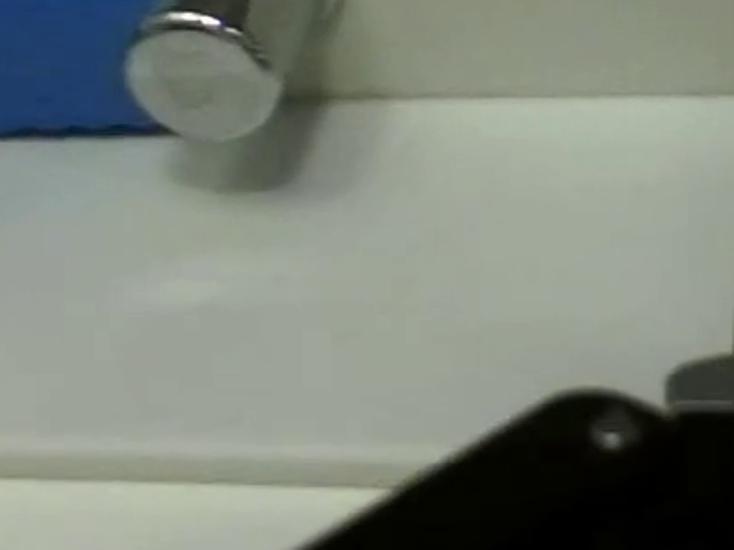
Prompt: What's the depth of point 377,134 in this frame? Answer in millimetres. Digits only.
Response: 443

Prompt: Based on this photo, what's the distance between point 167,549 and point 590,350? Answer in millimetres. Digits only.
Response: 115

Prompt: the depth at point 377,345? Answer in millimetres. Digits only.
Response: 370

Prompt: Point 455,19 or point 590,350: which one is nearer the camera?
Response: point 590,350

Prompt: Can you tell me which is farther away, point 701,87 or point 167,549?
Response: point 701,87

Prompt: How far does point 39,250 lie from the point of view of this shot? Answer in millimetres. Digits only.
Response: 425

